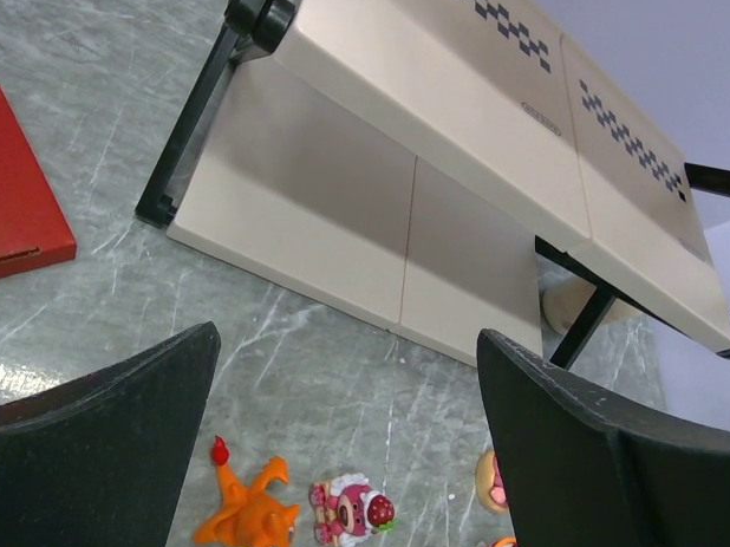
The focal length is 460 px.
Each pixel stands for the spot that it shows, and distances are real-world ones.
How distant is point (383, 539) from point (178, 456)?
341 mm

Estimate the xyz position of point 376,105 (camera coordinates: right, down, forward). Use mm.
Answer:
(6, -86, 237)

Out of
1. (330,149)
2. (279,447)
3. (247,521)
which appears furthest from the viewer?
(330,149)

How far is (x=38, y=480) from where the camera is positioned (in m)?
0.068

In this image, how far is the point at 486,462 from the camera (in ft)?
1.595

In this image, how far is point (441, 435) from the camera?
0.476m

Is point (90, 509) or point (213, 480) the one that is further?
point (213, 480)

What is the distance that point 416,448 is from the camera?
0.453 metres

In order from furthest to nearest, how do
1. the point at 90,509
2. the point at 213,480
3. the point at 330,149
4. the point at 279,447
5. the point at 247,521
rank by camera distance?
the point at 330,149, the point at 279,447, the point at 213,480, the point at 247,521, the point at 90,509

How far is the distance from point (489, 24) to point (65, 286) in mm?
365

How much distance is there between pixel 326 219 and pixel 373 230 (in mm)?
57

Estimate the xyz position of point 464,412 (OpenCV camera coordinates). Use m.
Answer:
(0.110, 0.154, 0.508)

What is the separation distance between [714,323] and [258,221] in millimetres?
403

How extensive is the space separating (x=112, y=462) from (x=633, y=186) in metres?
0.443

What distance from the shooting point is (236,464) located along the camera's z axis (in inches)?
13.79

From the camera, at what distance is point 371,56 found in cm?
23.7

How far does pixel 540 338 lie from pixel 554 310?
0.080 metres

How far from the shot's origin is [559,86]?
1.256 feet

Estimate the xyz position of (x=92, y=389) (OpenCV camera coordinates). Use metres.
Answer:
(-0.053, 0.023, 0.089)

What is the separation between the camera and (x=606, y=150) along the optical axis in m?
0.396

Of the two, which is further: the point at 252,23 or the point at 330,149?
the point at 330,149

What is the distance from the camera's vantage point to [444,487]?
45.6 centimetres

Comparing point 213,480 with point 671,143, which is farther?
point 671,143
